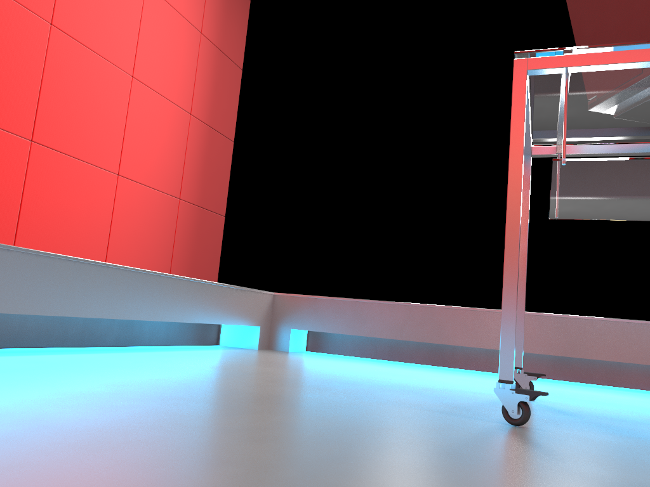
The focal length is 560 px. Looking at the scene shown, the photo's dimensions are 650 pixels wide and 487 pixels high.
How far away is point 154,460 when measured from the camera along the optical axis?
1.81 ft

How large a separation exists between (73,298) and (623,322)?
1.81 metres

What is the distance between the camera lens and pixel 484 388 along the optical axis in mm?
1613

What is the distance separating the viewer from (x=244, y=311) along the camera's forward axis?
2280 millimetres

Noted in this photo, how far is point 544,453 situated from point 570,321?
4.78 feet

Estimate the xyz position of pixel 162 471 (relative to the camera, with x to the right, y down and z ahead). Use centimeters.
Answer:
(-15, 21, 52)

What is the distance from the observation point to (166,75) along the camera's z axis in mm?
3019

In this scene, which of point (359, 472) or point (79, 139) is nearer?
point (359, 472)

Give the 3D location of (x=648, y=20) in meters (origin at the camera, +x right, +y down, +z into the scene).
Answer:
(0.64, -0.44, 1.12)

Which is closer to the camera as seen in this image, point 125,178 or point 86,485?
point 86,485

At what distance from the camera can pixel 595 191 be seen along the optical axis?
3.94 feet

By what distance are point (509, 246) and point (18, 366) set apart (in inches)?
39.3

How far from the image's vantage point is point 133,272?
1.65 meters

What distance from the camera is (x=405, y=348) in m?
2.48

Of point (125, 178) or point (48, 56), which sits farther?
point (125, 178)

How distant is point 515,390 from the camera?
974 mm

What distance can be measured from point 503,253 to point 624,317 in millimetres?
642

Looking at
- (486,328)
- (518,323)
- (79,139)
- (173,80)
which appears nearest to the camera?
(518,323)

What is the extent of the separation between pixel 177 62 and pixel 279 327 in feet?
5.32

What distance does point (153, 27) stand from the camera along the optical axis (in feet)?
9.55

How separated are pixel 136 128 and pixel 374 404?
2.21m

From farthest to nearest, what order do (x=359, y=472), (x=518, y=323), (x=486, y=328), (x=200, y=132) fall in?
1. (x=200, y=132)
2. (x=486, y=328)
3. (x=518, y=323)
4. (x=359, y=472)

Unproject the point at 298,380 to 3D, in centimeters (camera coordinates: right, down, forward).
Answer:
(-7, 33, 136)
